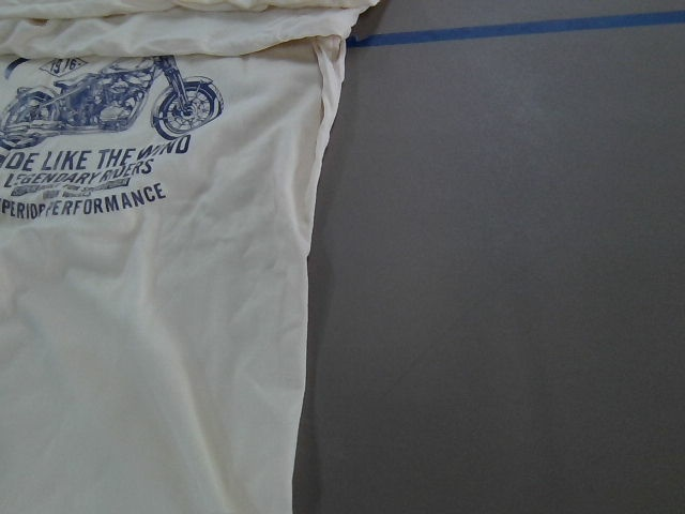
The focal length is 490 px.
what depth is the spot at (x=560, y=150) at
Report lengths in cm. Its depth is about 30.4 centimeters.
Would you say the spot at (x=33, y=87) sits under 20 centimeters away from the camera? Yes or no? No
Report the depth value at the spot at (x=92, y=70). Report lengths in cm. Depth: 37.2 centimeters.
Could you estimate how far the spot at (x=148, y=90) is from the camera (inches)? 14.1 inches, roughly.
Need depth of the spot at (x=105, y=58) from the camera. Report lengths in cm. It's roughly 37.4 centimeters from the lens.
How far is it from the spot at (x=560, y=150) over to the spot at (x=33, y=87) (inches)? ~14.9 inches
